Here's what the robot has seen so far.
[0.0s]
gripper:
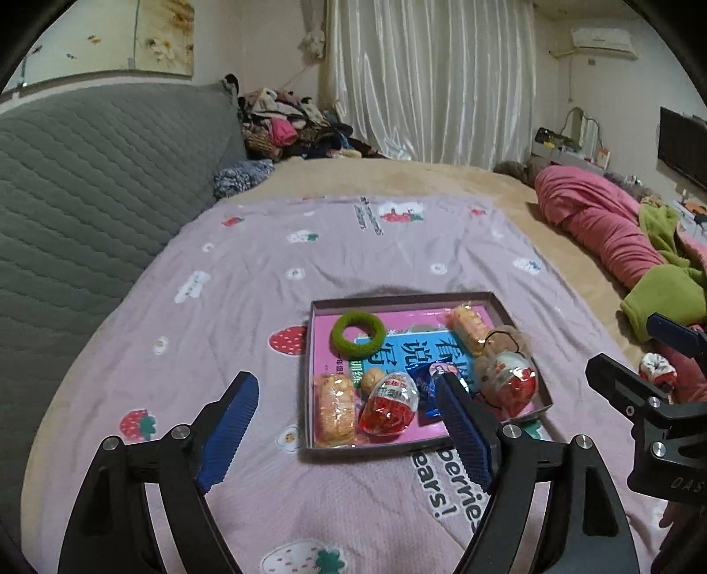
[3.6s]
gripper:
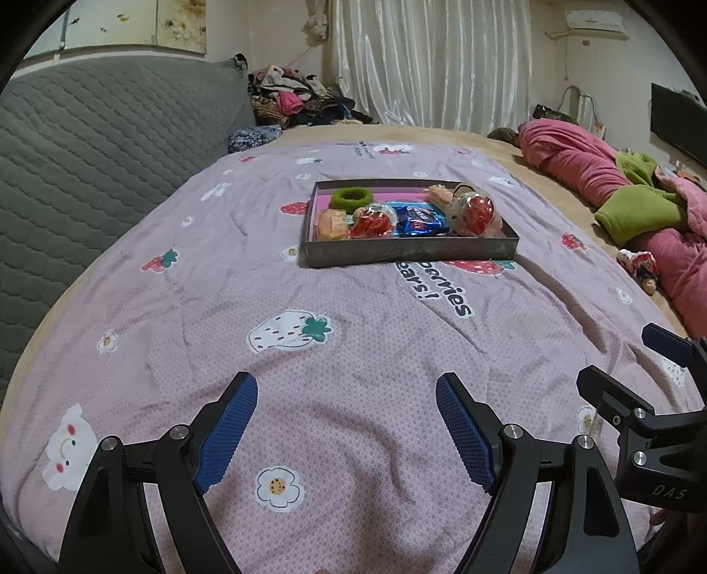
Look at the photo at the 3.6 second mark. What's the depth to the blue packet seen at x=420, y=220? 0.372 m, roughly.
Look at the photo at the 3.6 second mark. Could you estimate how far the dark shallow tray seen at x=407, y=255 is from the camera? The camera is 0.346 m from the dark shallow tray seen at x=407, y=255.
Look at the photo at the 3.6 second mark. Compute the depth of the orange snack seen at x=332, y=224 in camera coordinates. Depth: 0.357 m.
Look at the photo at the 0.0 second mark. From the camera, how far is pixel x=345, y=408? That's 0.275 m.
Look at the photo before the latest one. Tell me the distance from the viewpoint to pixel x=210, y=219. The camera is 0.712 m from pixel x=210, y=219.
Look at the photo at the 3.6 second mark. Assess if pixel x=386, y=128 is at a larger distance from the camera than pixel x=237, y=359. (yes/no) Yes
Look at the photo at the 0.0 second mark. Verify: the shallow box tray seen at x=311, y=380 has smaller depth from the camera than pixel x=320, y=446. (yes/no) No
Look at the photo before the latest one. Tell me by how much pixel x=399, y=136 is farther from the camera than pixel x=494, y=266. That's about 1.584 m.
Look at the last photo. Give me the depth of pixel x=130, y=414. Its depth is about 0.169 m.
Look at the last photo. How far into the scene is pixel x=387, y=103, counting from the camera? Estimated at 2.010 m.
